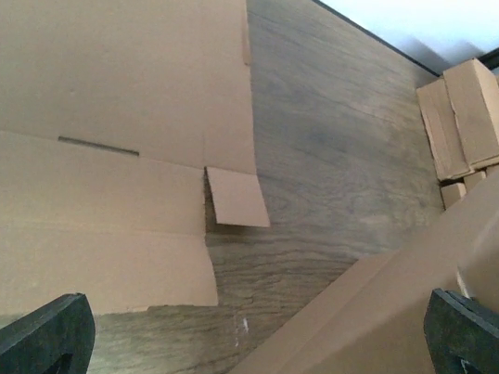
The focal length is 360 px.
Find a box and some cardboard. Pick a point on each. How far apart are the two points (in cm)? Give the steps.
Box: pixel (452, 166), depth ≈ 61.5 cm
Cardboard: pixel (489, 141), depth ≈ 57.6 cm
Difference in the image plane ≈ 5.5 cm
Depth difference = 61.5 - 57.6 = 3.9 cm
Total distance = √(difference in the image plane² + depth difference²) = √(5.5² + 3.9²) = 6.7 cm
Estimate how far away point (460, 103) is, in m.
0.619
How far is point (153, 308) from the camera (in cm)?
26.7
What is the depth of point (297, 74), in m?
0.467
